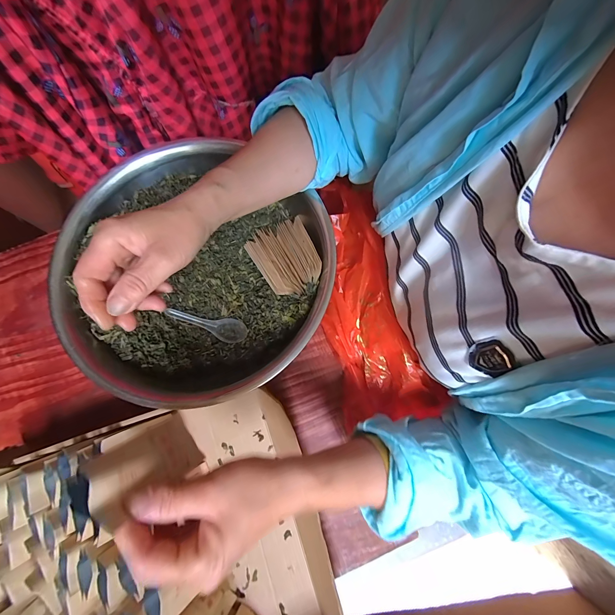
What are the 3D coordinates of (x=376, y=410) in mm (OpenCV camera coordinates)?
(91, 135, 377)

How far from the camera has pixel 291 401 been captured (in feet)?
1.317

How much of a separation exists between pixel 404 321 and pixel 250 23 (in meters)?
0.437

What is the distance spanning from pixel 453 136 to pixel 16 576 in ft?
1.861

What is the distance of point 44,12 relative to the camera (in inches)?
11.40

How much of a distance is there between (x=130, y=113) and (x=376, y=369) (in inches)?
18.70

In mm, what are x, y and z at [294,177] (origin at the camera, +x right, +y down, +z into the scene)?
(-14, -146, 322)

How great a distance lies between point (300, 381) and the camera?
40.8cm

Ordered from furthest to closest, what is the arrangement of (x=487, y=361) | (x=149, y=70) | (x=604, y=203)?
(x=149, y=70)
(x=487, y=361)
(x=604, y=203)

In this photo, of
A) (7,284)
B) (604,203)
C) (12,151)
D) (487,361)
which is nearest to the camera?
(604,203)

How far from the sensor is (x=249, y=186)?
28.9 centimetres

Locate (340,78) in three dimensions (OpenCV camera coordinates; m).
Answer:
(0.033, -0.229, 0.287)

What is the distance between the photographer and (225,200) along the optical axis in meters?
0.272

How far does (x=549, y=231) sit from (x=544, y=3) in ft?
0.396

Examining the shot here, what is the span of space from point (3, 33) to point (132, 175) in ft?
0.490

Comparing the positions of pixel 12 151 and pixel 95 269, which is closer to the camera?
pixel 95 269

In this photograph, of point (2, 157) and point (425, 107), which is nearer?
point (425, 107)

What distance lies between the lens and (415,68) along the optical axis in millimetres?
226

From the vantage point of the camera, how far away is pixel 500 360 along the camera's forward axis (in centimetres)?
20.4

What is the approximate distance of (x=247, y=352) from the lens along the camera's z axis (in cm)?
38.4

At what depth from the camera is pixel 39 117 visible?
0.333 meters

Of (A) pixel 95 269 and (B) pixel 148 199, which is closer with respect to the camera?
(A) pixel 95 269

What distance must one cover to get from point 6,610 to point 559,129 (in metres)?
0.594
